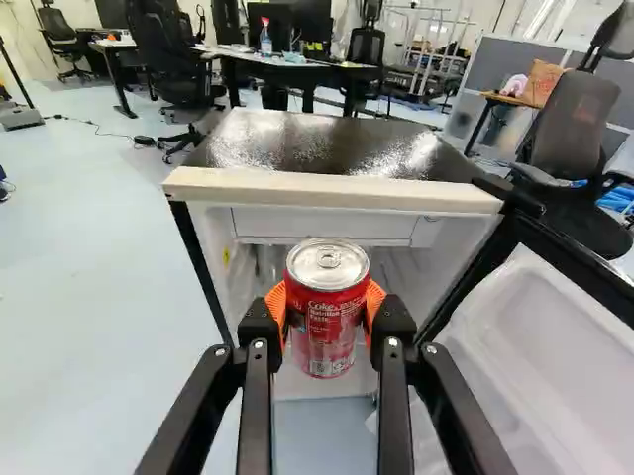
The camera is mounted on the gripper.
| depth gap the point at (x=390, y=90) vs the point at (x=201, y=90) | 3061 millimeters |
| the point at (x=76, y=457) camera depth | 623 millimeters |
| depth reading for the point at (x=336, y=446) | 724 millimeters |
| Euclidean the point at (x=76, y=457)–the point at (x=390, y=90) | 6101 millimeters |
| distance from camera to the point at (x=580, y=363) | 264 millimeters |
